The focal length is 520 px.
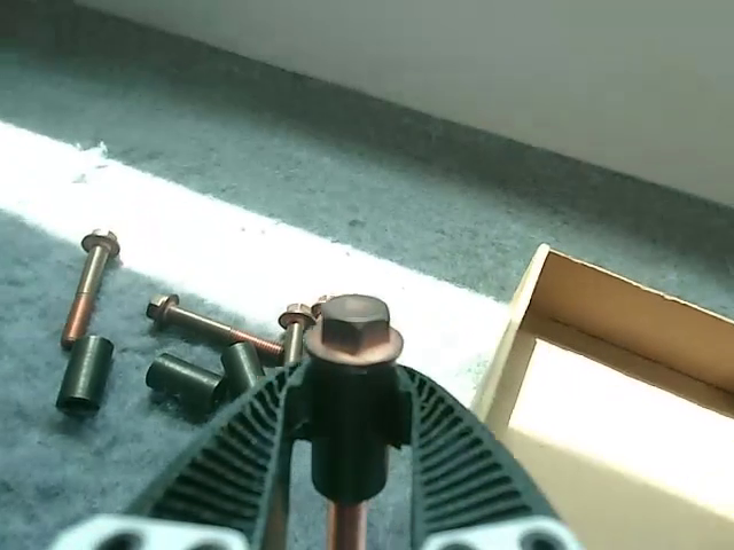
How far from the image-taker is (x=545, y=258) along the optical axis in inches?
11.42

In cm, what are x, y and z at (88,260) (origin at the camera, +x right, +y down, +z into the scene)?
(-16.3, -0.8, 29.1)

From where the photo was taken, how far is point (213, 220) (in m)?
0.340

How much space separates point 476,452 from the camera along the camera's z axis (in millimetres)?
92

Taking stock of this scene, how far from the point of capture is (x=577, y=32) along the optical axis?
39.1 centimetres

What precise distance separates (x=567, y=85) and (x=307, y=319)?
295mm

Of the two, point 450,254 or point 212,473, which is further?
point 450,254

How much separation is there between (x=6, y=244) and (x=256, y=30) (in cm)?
29.8

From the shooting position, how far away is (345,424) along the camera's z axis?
0.360ft

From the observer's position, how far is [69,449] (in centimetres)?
22.8

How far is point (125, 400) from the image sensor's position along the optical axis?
0.247 m

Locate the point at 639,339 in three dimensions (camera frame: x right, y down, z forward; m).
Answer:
(0.150, 0.037, 0.300)

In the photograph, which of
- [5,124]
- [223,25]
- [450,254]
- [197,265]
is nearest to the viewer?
[197,265]

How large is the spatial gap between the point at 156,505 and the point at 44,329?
236 millimetres

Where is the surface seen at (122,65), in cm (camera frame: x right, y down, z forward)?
(-22.9, -18.7, 46.2)

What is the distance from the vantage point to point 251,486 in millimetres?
85

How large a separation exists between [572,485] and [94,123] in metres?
0.407

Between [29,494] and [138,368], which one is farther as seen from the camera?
[138,368]

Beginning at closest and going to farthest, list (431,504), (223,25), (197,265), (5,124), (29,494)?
(431,504) < (29,494) < (197,265) < (5,124) < (223,25)

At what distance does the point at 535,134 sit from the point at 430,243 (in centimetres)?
17.6

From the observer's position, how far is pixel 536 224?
1.263ft

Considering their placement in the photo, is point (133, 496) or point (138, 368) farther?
point (138, 368)

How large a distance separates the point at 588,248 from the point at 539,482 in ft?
0.622
